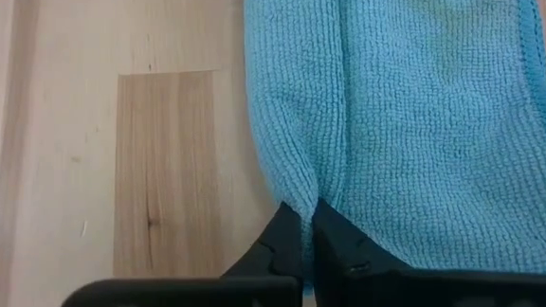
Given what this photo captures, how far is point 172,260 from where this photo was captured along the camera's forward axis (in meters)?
0.105

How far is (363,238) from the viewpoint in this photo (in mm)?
75

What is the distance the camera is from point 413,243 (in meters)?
0.106

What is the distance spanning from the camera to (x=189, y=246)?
0.106 metres

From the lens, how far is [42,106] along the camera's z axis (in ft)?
0.368

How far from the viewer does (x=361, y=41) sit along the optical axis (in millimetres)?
119

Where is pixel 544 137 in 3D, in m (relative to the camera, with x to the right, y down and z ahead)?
(0.100, -0.006, 0.114)

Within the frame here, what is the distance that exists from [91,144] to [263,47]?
0.237 ft

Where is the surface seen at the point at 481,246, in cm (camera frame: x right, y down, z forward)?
(7.1, 3.2, 10.4)

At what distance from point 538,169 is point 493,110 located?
0.026m

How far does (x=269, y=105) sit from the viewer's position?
4.22 inches

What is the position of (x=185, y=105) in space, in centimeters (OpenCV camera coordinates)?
(-3.3, -1.8, 11.6)

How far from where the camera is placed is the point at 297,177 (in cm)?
10.1

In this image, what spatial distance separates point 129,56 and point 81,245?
7.2 centimetres

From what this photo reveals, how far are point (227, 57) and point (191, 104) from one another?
23 mm

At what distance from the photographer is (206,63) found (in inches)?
4.70

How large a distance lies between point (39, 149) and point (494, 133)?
16.8cm

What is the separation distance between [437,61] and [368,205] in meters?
0.064
